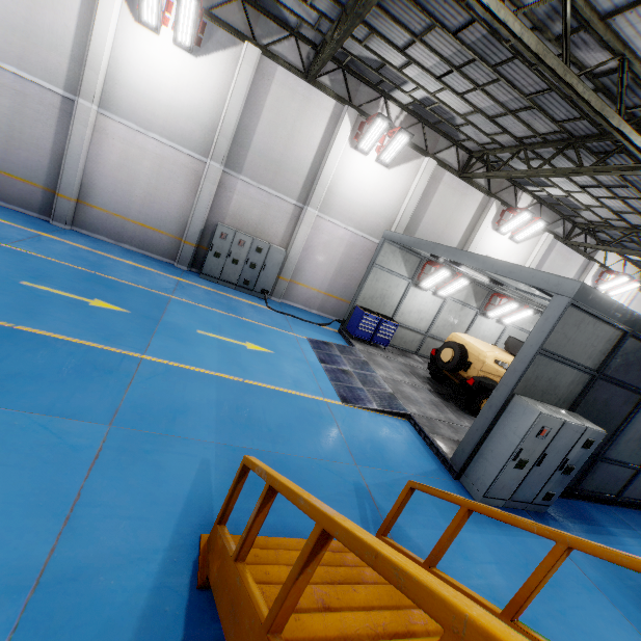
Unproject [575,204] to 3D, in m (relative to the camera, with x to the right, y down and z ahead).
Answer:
(11.61, -5.30, 15.25)

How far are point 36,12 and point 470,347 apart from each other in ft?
53.6

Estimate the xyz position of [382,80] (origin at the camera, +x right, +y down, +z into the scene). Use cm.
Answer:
(223, -858, 1195)

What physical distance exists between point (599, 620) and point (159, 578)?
6.35m

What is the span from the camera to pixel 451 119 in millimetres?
12703

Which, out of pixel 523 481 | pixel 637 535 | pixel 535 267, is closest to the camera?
pixel 523 481

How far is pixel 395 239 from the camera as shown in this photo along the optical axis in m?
12.1

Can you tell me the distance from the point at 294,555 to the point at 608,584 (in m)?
6.29

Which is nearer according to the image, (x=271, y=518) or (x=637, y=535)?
(x=271, y=518)

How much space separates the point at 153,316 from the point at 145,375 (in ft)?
8.86

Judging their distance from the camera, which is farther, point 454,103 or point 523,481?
point 454,103

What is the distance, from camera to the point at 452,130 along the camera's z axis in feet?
44.3

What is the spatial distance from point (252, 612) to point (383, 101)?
15274 millimetres

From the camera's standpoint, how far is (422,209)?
14922mm

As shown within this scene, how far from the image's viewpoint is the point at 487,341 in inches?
637

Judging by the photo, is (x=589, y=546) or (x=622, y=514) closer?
(x=589, y=546)

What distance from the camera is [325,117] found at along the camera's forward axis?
1259 centimetres

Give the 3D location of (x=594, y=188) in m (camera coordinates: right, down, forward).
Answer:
(10.66, -5.12, 13.00)

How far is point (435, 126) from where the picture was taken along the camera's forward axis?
13.7 metres

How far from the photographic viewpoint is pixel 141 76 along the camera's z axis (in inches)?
423

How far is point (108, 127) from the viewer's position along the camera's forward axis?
1099 centimetres

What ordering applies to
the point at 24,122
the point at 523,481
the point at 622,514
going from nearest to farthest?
the point at 523,481, the point at 622,514, the point at 24,122

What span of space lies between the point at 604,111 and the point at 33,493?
11.4 meters
